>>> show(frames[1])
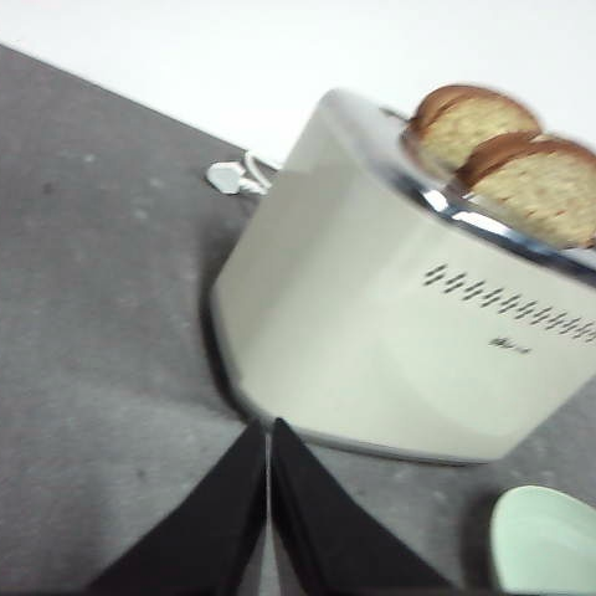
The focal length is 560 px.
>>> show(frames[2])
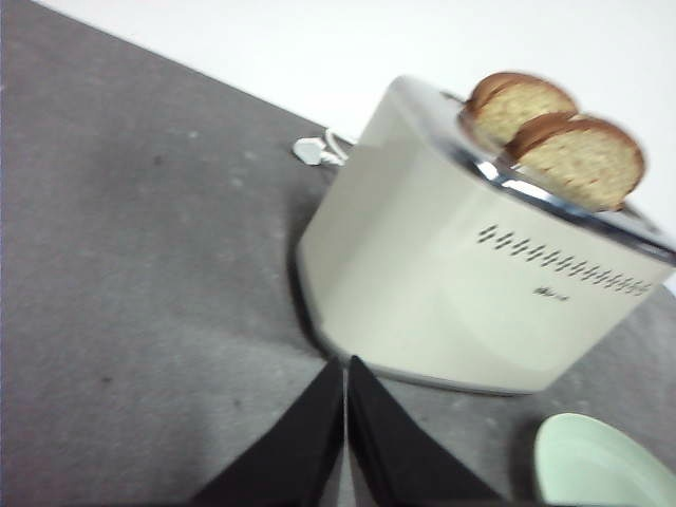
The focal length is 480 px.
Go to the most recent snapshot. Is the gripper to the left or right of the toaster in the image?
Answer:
left
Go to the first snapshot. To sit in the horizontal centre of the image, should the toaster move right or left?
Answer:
left
